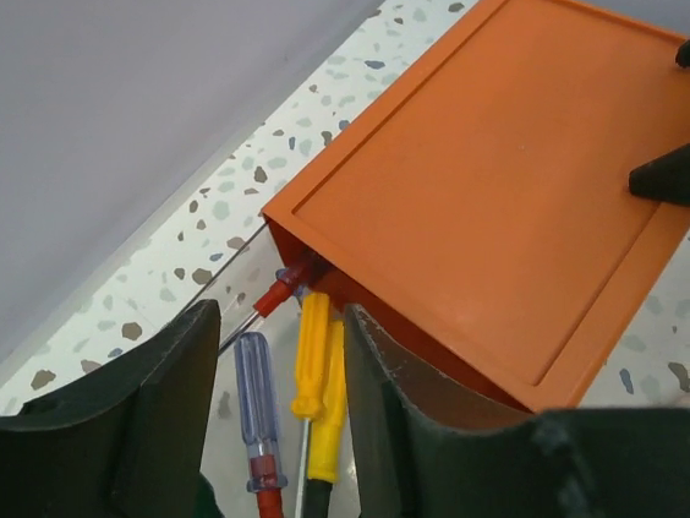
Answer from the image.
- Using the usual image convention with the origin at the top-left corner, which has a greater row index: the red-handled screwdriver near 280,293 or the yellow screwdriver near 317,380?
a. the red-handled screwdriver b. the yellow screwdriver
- b.
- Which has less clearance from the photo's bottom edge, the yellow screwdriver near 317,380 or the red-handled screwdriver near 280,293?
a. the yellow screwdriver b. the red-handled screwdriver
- a.
